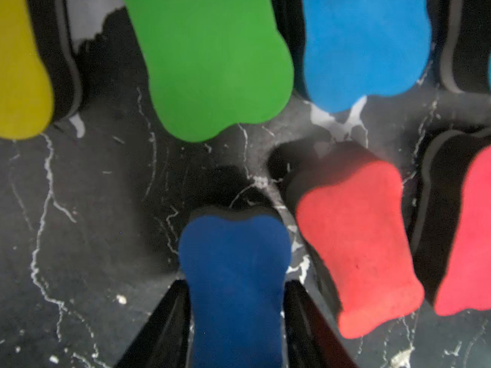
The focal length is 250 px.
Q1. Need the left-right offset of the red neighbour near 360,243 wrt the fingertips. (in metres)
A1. 0.043 m to the right.

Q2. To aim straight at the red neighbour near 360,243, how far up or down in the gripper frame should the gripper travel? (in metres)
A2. 0.019 m up.

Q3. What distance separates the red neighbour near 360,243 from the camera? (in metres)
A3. 0.091 m.

